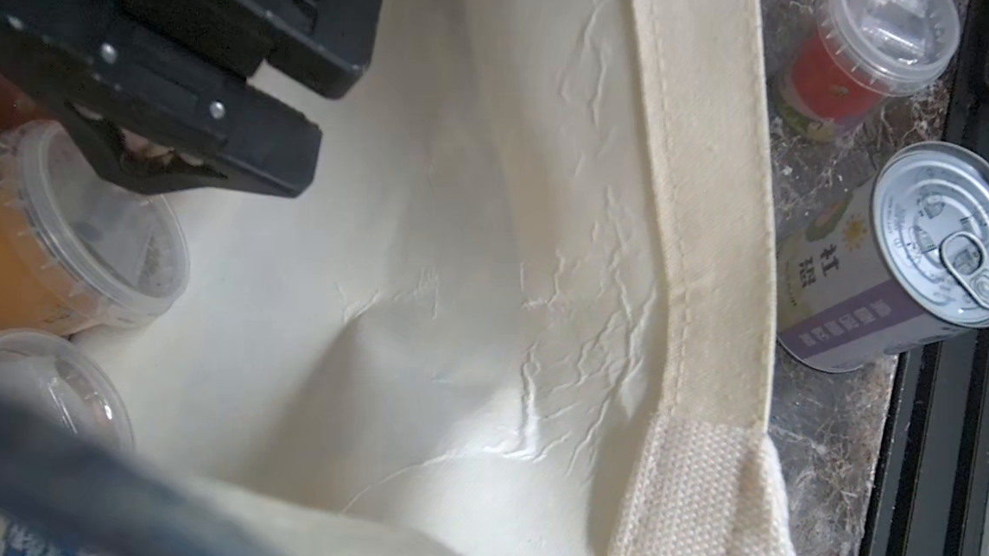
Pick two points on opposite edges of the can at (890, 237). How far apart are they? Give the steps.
True size ≈ 6.6 cm
Opposite edges: (872, 179), (923, 343)
Size in pixels = sqrt((923 - 872)^2 + (343 - 179)^2) = 172 px
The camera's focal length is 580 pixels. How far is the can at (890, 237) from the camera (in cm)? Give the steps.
Depth = focal length * true size / size in pixels = 580 * 6.6 / 172 = 22.3 cm
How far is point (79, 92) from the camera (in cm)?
11.4
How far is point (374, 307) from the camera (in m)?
0.27
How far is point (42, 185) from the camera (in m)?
0.18
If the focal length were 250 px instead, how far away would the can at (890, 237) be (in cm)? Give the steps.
Depth = focal length * true size / size in pixels = 250 * 6.6 / 172 = 9.6 cm
